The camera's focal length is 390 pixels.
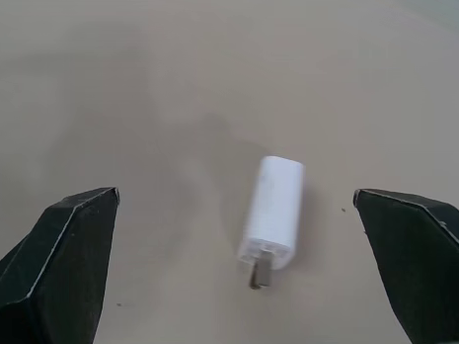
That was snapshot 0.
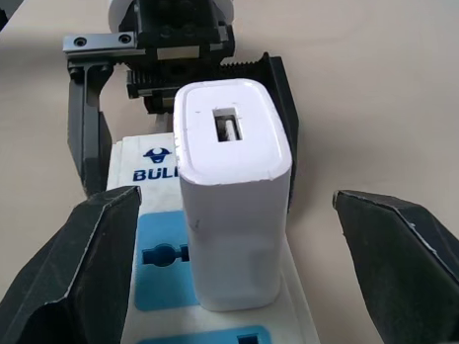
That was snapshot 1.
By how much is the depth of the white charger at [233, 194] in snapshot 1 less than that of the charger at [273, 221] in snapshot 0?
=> 4 in
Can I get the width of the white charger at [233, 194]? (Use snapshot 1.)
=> 1 in
